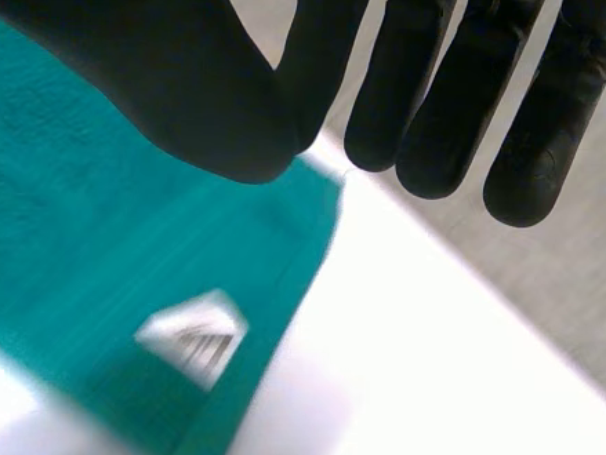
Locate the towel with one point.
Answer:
(54,229)

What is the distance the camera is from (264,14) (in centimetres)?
70.6

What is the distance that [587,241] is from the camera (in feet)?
1.824

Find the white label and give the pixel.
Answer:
[196, 337]

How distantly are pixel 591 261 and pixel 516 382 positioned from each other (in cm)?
18.1

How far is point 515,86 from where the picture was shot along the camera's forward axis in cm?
56.8

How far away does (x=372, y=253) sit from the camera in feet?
1.650

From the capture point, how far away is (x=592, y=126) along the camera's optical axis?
53.6cm

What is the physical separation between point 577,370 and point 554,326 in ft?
0.174

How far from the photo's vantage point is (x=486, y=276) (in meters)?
0.616

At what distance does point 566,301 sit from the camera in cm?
57.6

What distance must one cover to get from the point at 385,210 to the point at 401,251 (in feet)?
0.239

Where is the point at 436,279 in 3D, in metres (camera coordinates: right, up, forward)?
(0.136, -0.052, 0.545)

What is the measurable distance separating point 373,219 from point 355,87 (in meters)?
0.192

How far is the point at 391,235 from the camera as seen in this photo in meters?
0.558

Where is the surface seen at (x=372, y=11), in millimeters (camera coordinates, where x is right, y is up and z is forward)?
(82, 257, 634)
